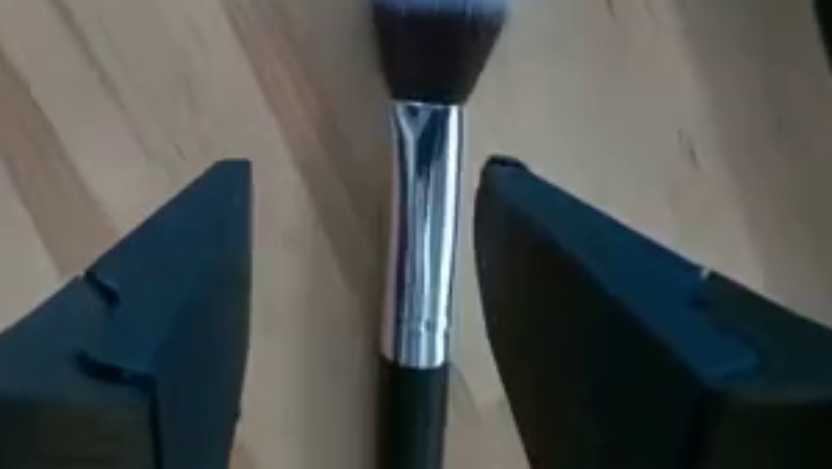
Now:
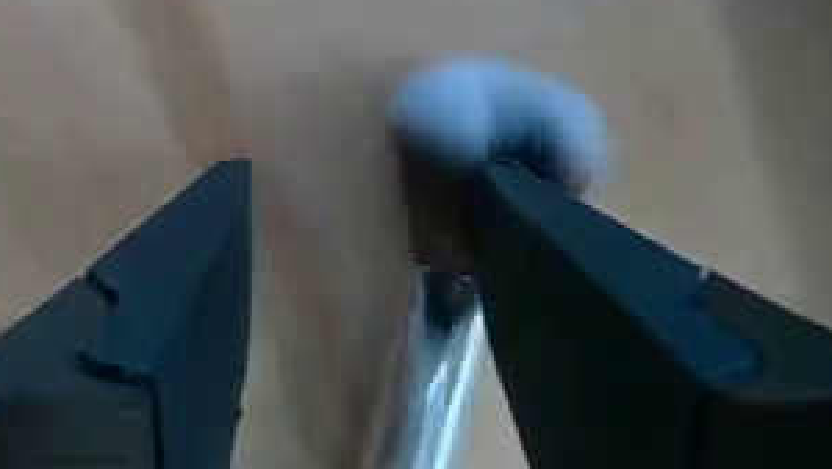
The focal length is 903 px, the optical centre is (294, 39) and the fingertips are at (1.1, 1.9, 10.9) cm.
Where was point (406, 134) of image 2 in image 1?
[380, 0]
